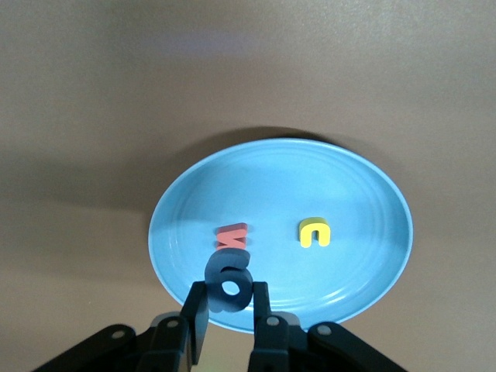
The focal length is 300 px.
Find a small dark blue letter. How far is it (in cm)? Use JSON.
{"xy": [230, 280], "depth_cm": 14.6}
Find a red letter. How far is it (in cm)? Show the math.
Position in the image: (233, 235)
Opposite edges: (216, 236), (246, 236)
Span in the image = 246 − 216 = 30 px
Real span ≈ 2.3 cm
Distance from the camera = focal length × real span / span in the image = 300 × 2.3 / 30 = 23.0 cm
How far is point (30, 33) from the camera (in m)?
0.174
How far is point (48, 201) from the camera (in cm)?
23.6
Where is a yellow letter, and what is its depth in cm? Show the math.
Position in the image: (314, 223)
Opposite edges: (299, 233), (330, 230)
Span in the image = √((330 − 299)² + (233 − 230)²) = 31 px
Real span ≈ 2.4 cm
Distance from the camera = focal length × real span / span in the image = 300 × 2.4 / 31 = 23.2 cm
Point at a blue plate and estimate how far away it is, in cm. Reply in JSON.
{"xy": [365, 232], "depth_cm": 23.4}
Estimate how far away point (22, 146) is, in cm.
21.2
